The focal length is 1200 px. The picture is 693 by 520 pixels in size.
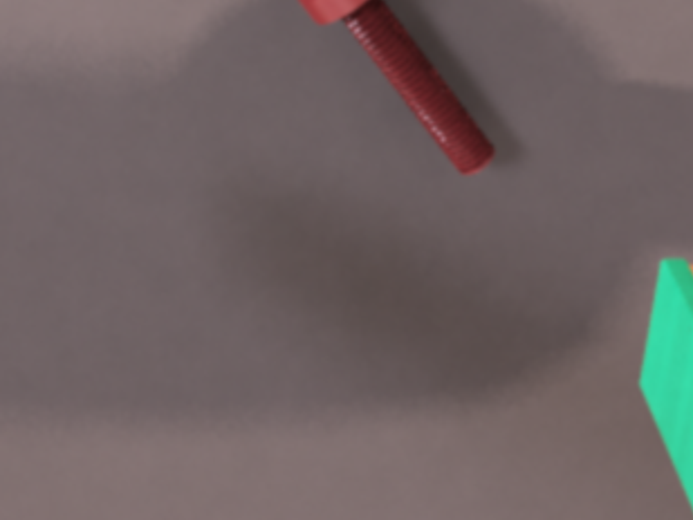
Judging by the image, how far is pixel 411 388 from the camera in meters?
0.192

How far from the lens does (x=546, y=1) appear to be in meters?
0.158

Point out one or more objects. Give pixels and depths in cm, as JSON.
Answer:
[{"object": "box", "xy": [227, 184], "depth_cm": 17.0}, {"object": "bolt", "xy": [389, 43], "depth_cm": 15.1}]

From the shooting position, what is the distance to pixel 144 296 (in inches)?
7.08

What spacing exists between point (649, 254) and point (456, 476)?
50 mm

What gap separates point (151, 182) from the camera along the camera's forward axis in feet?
0.556

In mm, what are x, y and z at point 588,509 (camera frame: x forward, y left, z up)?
(208, -41, -42)

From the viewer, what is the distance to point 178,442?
0.641 ft

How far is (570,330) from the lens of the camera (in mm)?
187

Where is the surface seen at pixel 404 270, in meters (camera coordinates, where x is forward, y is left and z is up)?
(0.180, -0.009, -0.001)

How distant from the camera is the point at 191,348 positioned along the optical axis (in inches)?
7.30

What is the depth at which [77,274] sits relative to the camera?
17.7 cm
